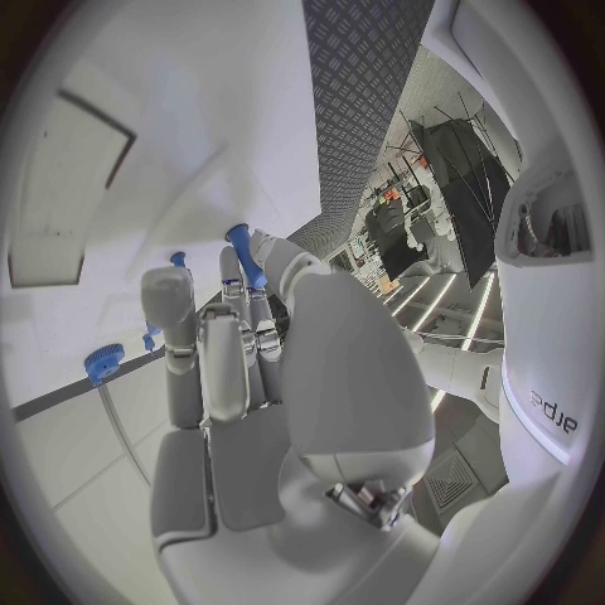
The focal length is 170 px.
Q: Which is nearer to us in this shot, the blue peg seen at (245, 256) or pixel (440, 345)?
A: the blue peg seen at (245, 256)
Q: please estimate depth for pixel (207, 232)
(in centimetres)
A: about 10.9 centimetres
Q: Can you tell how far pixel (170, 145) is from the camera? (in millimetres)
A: about 45 millimetres
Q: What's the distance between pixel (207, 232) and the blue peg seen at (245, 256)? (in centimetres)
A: about 3.2 centimetres
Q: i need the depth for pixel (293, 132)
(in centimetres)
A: about 7.8 centimetres
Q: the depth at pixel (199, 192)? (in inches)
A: about 3.0 inches
